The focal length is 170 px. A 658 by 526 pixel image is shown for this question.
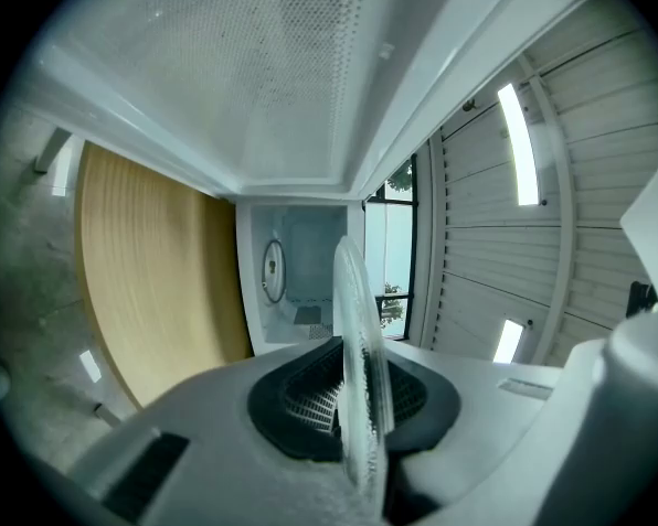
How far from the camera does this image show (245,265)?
297 millimetres

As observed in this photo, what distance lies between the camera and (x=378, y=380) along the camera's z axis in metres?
0.08

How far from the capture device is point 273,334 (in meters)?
0.36

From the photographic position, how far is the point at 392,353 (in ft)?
0.26

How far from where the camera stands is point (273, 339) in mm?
344

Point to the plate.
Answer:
[360, 354]

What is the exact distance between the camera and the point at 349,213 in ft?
0.93

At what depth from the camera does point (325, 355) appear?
0.09 meters

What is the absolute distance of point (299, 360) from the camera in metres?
0.08
